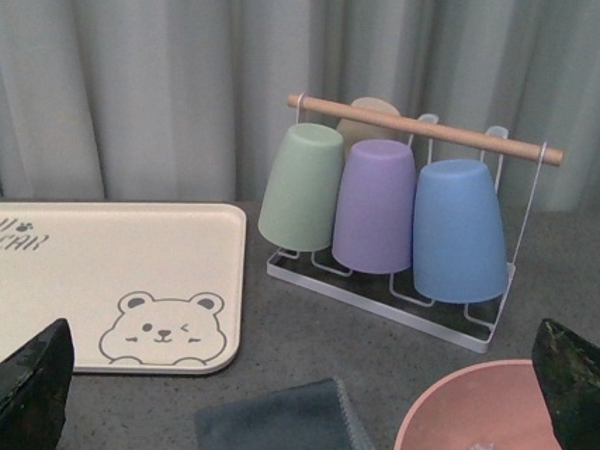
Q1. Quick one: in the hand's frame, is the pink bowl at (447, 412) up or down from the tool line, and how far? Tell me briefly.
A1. Move 8.5 in down.

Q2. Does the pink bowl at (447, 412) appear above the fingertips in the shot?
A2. No.

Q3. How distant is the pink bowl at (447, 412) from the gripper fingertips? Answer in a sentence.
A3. The gap from the gripper tips to the pink bowl is around 11.5 in.

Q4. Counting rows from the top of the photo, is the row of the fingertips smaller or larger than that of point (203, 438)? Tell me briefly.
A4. The row number is smaller for the fingertips.

